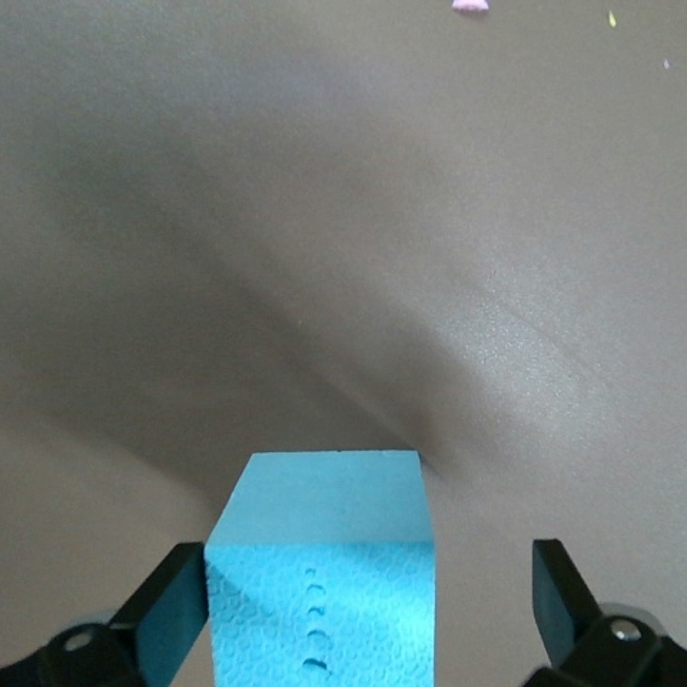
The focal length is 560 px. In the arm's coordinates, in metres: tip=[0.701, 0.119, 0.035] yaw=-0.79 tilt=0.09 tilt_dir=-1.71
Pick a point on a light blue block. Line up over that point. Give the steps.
Light blue block: at (327, 571)
Spot straight below the gripper: (370, 547)
Error right in the image ~ -0.011 m
Error up in the image ~ 0.010 m, after correcting for the viewing angle (in raw pixels, the point is below the landing spot)
Image right, in the arm's axes = (cos(yaw), sin(yaw)) = (cos(-0.79), sin(-0.79)) = (0.704, -0.710)
Image up, in the arm's axes = (-sin(yaw), cos(yaw)) = (0.710, 0.704)
Move = error right * image right + error up * image up = -0.011 * (0.704, -0.710) + 0.010 * (0.710, 0.704) = (-0.001, 0.015) m
Target = tip + move = (0.701, 0.119) + (-0.001, 0.015) = (0.700, 0.134) m
Distance to move = sqrt((-0.001)**2 + 0.015**2) = 0.015 m
Lined up before the move (within 0.02 m)? 0.015 < 0.02, so yes
